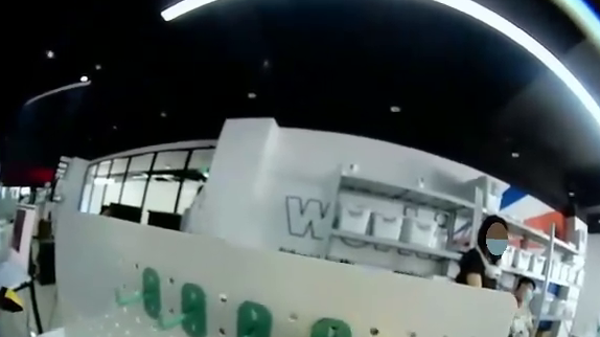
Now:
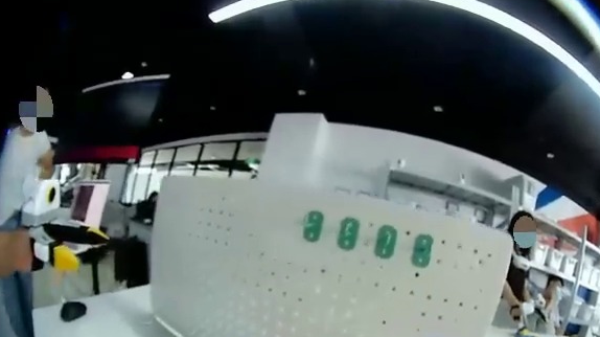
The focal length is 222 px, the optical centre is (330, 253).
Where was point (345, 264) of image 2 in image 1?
out of view
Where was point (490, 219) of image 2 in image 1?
[452, 222]
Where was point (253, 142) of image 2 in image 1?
[205, 150]
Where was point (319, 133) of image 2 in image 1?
[269, 139]
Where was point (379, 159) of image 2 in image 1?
[331, 164]
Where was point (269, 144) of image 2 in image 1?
[217, 153]
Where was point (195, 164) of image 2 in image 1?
[149, 174]
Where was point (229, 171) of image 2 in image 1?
[180, 181]
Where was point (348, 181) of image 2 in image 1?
[299, 189]
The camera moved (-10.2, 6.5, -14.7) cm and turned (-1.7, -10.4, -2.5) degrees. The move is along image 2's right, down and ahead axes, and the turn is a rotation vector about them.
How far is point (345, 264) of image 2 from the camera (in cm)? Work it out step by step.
Same point in image 1: out of view, so can't triangulate
Depth ≈ 30.7 cm
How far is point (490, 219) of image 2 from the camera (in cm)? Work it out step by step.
Same point in image 1: (452, 222)
Lens distortion: too large to triangulate
Depth ≈ 231.8 cm
